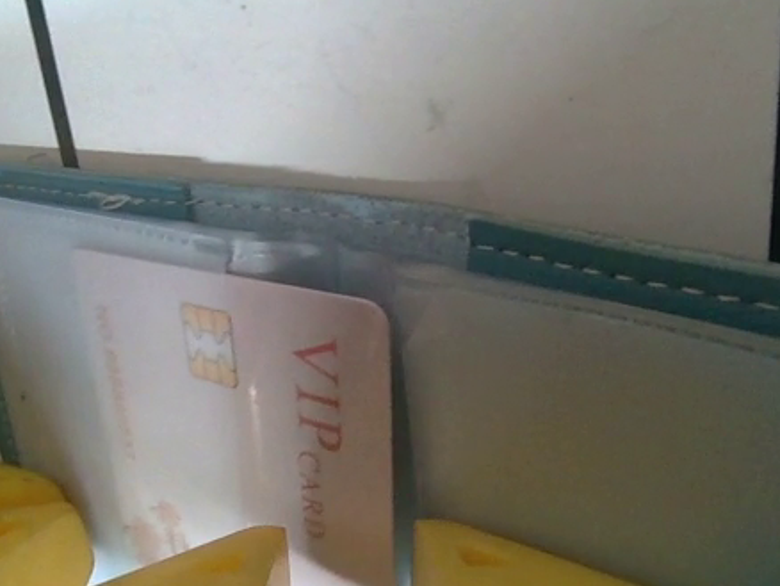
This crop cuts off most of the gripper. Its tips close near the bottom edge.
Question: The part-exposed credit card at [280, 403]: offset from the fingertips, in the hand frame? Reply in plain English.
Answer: 0.9 centimetres to the left, 1.7 centimetres up and 1.1 centimetres forward, gripper frame.

